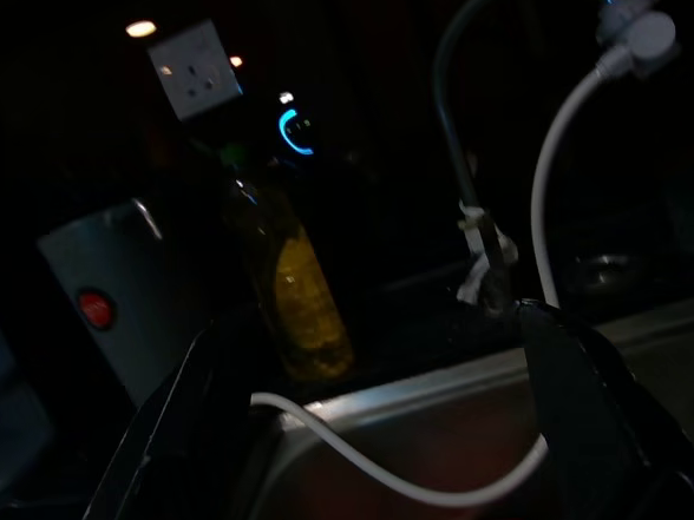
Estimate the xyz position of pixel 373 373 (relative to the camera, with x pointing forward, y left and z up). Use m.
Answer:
(0.472, -0.026, -0.112)

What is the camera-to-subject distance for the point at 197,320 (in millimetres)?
475

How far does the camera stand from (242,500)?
0.385 metres

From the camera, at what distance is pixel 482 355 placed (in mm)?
444

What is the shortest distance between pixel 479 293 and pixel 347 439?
187 millimetres

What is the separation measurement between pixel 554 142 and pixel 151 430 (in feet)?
1.165

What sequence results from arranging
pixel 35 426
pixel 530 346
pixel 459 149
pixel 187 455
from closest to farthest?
pixel 187 455, pixel 530 346, pixel 459 149, pixel 35 426

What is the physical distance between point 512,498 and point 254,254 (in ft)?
1.104

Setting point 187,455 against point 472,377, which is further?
point 472,377

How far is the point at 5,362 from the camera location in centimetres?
56.0

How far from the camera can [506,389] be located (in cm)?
42.9

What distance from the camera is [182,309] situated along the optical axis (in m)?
0.465

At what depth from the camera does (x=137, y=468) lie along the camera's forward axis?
6.5 centimetres

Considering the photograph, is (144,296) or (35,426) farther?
(35,426)

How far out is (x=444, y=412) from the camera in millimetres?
438

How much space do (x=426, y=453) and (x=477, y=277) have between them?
0.171 m

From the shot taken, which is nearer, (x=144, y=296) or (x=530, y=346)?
(x=530, y=346)

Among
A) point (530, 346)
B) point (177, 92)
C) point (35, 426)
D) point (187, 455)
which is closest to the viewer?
point (187, 455)

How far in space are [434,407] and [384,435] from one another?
0.181ft

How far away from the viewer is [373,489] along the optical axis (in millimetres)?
435

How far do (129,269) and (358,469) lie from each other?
28.1cm

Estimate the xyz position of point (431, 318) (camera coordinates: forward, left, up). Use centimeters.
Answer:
(52.2, -9.3, -6.5)

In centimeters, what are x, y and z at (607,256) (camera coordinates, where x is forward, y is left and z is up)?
(47.2, -26.4, 0.4)
